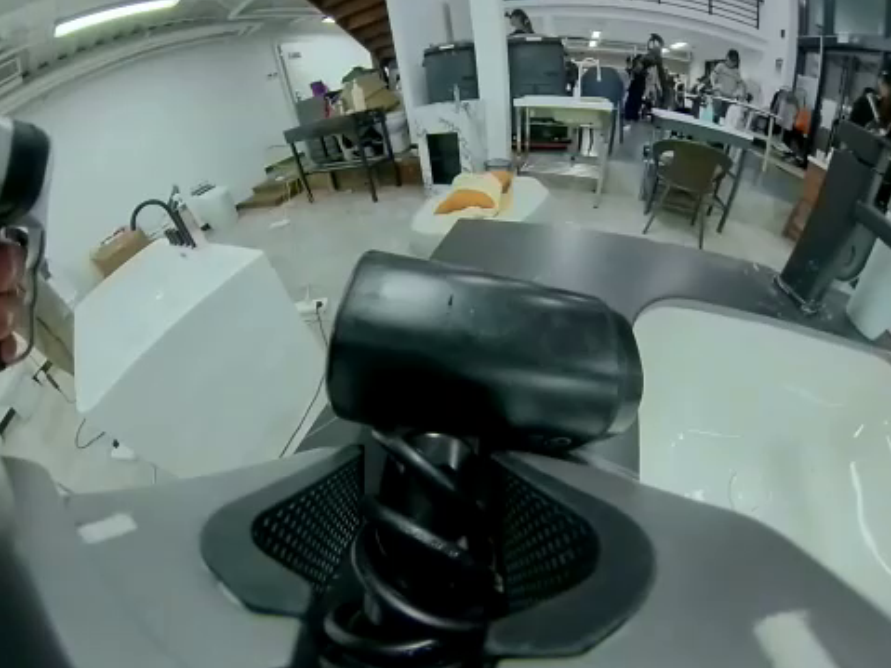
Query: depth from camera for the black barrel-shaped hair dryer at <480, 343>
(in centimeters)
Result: About 9.3 centimeters.
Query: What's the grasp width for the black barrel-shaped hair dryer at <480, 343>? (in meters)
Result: About 0.062 meters.
